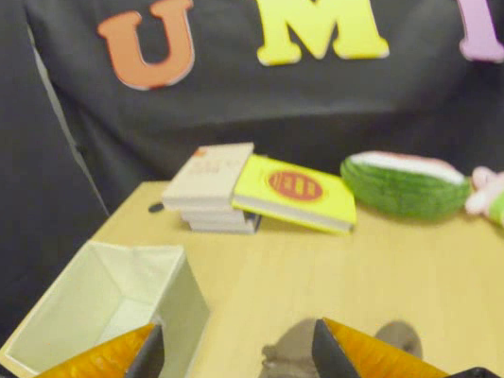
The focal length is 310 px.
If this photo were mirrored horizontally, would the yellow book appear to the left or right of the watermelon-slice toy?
right
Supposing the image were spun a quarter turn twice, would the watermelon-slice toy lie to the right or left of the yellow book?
left
